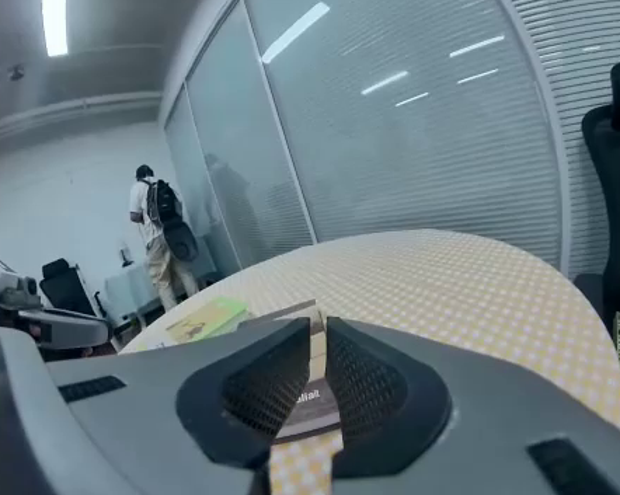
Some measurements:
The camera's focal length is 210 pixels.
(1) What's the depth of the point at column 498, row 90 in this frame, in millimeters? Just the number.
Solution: 391
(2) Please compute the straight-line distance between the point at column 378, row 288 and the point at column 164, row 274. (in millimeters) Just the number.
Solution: 2240
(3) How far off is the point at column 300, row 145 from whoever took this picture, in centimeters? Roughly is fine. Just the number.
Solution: 98
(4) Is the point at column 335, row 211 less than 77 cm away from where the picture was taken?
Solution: no
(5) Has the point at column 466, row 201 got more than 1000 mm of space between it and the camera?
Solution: no
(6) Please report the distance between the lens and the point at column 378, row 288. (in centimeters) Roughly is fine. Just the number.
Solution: 44
